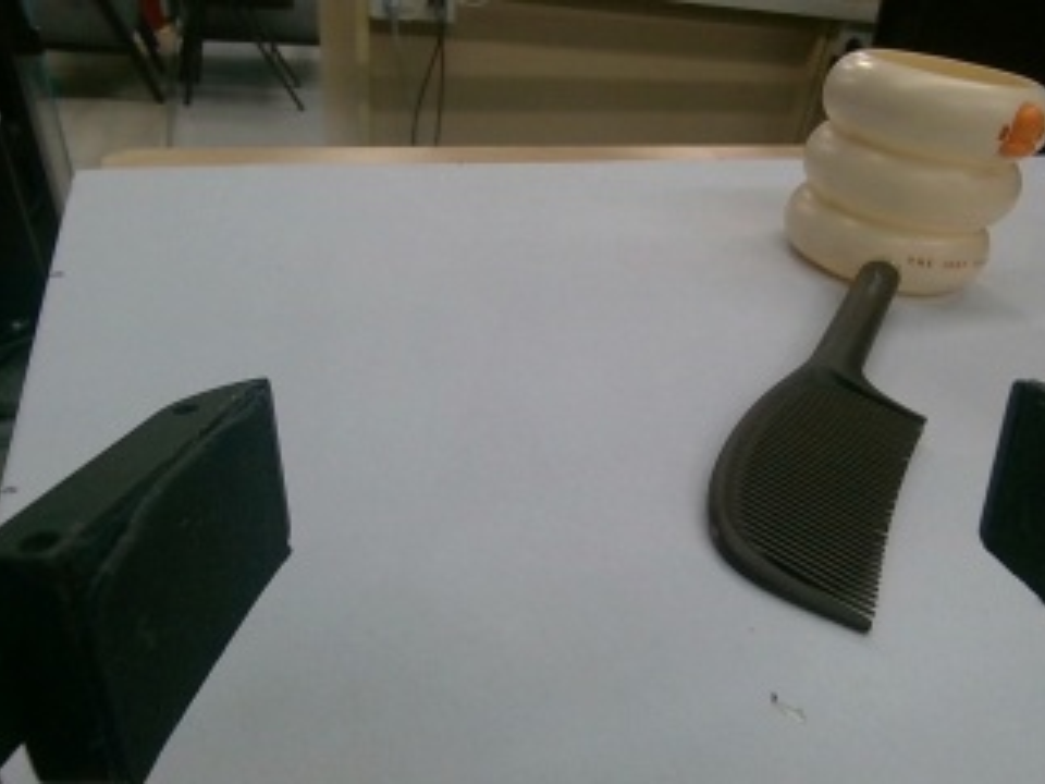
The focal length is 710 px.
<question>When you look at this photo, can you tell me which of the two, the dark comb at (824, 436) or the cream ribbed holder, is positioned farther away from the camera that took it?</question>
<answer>Farther: the cream ribbed holder</answer>
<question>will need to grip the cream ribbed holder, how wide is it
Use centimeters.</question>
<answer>Looks like 9.7 centimeters.</answer>
